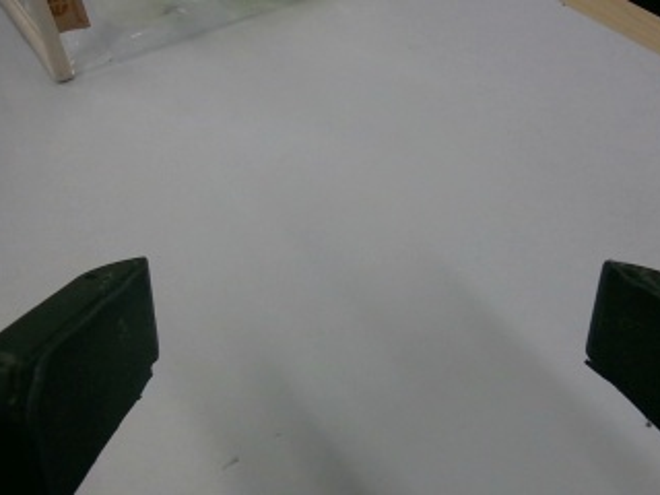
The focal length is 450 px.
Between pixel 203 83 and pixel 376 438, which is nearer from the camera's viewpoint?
pixel 376 438

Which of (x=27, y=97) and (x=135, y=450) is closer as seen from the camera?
(x=135, y=450)

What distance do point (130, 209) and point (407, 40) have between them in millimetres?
218

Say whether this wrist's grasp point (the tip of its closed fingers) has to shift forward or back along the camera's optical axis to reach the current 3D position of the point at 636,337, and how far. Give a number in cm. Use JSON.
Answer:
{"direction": "back", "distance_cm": 3.4}

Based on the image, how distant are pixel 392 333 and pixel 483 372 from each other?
41mm

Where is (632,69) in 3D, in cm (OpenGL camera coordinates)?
(21.0, 12.4, -30.7)

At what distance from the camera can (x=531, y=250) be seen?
222mm

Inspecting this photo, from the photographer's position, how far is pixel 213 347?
0.189 m

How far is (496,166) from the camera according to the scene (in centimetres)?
25.2

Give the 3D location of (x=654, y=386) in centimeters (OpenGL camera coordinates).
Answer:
(5.5, -2.4, -7.5)

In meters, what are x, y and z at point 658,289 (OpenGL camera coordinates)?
(0.056, -0.007, -0.075)

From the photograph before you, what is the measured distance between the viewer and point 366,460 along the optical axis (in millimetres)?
168

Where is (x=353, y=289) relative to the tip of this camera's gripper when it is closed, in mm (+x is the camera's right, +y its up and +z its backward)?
(1, -13, -94)

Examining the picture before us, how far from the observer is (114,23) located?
0.308 meters

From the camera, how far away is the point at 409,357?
0.190 m

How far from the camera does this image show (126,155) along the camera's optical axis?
0.244 metres

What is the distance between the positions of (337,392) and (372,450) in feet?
0.083

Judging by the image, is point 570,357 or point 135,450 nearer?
point 135,450

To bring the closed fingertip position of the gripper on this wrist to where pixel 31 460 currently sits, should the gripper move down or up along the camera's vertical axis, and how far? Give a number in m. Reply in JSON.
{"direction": "down", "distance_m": 0.020}

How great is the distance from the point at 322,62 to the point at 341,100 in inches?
1.50

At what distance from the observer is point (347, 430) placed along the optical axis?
0.570 ft

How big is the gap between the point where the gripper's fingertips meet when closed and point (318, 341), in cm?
8.8

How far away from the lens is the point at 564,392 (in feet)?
0.607

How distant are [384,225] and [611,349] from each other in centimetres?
14.8

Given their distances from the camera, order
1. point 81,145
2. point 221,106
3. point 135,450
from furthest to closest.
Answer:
1. point 221,106
2. point 81,145
3. point 135,450

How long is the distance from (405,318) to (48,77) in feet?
0.848

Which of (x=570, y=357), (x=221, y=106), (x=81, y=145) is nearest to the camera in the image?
(x=570, y=357)
